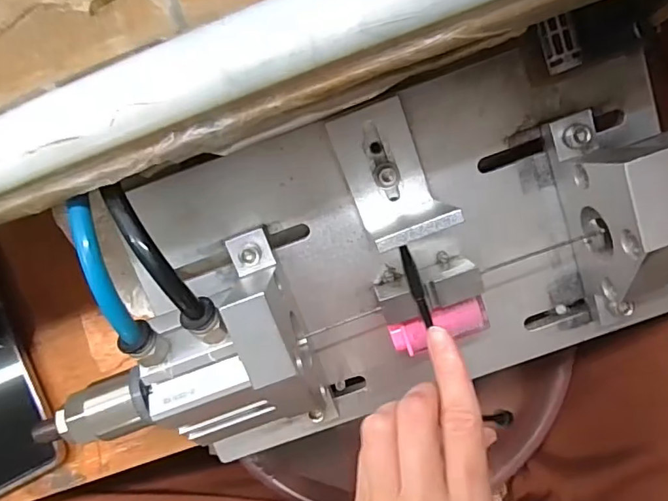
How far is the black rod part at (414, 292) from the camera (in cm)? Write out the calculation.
Edge pixels: (400, 246), (432, 327)
True span ≈ 4.0 cm
Span in pixels = √((432 − 400)² + (327 − 246)²) = 87 px
Focal length ≈ 520 px
Depth = focal length × true span / span in pixels = 520 × 4.0 / 87 = 23.9 cm
